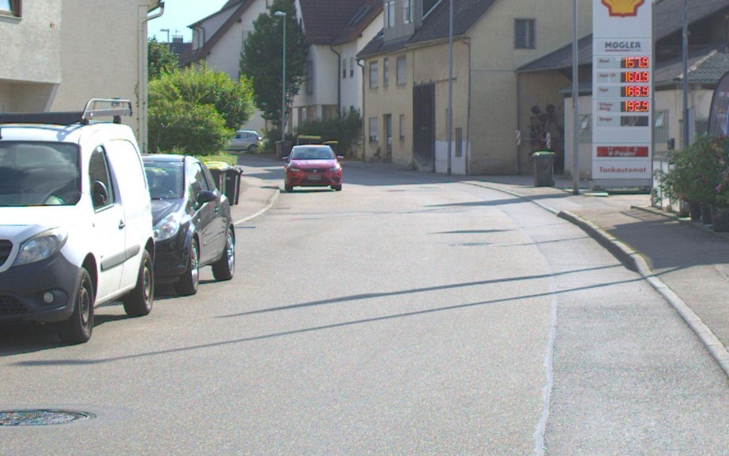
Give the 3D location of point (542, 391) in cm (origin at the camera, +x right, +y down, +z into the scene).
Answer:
(113, 102, 1360)

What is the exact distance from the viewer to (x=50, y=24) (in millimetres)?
42327

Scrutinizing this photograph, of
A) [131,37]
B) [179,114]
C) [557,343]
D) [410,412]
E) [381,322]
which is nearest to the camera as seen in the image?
[410,412]

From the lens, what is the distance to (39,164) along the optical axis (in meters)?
17.9

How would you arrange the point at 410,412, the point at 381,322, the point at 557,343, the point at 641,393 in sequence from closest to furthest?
1. the point at 410,412
2. the point at 641,393
3. the point at 557,343
4. the point at 381,322

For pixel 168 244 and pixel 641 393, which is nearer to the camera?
pixel 641 393

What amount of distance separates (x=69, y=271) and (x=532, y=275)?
10.1 m

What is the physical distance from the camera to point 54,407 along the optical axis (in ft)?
42.2

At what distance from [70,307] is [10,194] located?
99.5 inches

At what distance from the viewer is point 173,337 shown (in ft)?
58.2

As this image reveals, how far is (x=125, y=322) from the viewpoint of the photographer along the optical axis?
1936cm

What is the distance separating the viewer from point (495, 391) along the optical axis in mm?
13626

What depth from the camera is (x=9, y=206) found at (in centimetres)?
1734

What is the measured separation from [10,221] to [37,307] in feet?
2.49

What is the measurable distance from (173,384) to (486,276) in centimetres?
1179

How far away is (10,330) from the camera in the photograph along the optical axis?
16.8 meters

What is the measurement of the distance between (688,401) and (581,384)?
112 cm

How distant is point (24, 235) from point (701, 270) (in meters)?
10.6

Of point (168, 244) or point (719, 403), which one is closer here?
point (719, 403)

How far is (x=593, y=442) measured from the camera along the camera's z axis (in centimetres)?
1129

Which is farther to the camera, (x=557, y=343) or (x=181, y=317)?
(x=181, y=317)

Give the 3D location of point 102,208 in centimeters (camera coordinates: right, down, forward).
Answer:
(-212, -16, 1730)

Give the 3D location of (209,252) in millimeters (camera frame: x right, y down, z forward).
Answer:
(-1609, 254, 22322)
